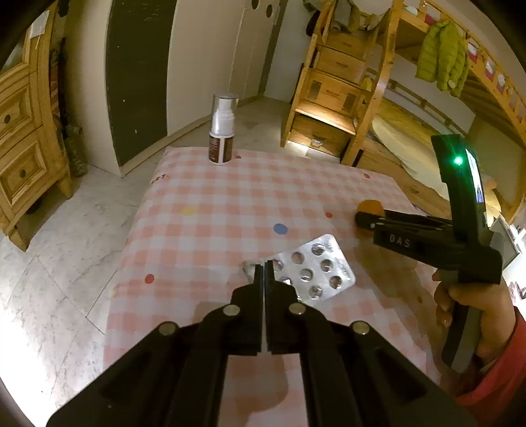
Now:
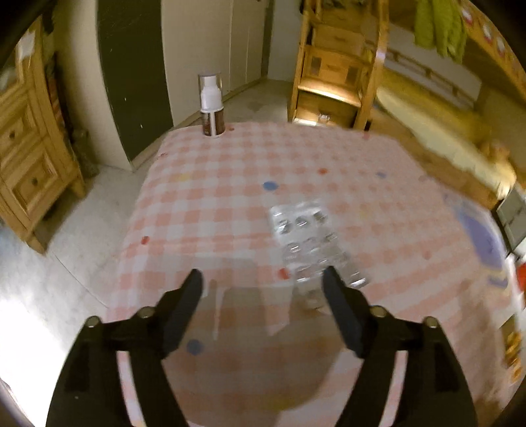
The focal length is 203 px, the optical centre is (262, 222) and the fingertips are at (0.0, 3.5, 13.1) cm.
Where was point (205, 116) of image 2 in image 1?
[214, 141]
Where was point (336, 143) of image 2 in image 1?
[340, 182]
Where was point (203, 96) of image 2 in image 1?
[216, 119]
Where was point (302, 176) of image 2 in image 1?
[311, 219]
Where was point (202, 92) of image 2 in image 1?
[214, 114]
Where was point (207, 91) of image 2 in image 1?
[220, 115]
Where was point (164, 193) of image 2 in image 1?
[168, 225]
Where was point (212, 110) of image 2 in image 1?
[223, 135]
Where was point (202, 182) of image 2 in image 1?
[209, 218]
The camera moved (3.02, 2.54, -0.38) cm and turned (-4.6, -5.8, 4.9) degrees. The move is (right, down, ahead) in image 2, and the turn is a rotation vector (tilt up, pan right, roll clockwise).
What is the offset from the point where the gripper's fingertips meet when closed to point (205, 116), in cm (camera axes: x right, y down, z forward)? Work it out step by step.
In image 1: (214, 141)
Lens distortion: too large to triangulate
Estimated depth: about 23.8 cm
Right of the camera: about -7.7 cm
Down from the camera: about -14.2 cm
Offset = (right, down, depth) - fingertips = (-7.7, -14.2, 23.8) - (0.0, 3.5, 13.1) = (-7.7, -17.7, 10.7) cm
Between the fingers? no
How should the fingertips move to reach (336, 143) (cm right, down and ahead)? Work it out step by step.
In image 1: (340, 182)
Lens distortion: too large to triangulate
Estimated depth: about 27.9 cm
Right of the camera: about 11.4 cm
Down from the camera: about -12.2 cm
Offset = (right, down, depth) - fingertips = (11.4, -12.2, 27.9) - (0.0, 3.5, 13.1) = (11.4, -15.7, 14.8) cm
Between the fingers? no
